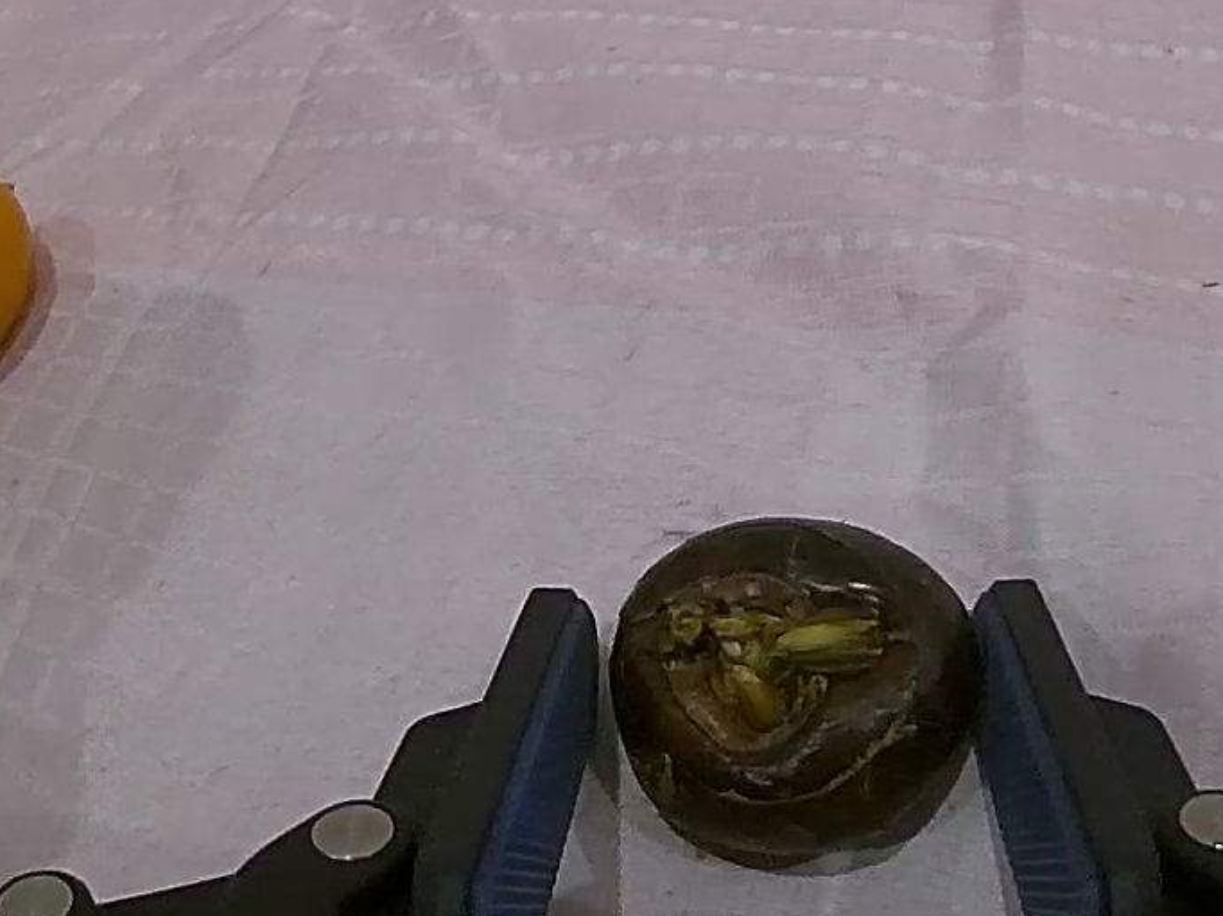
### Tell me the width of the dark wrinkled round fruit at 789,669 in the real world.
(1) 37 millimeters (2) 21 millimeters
(1)

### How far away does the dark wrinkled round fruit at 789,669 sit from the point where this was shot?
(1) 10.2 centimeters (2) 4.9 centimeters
(1)

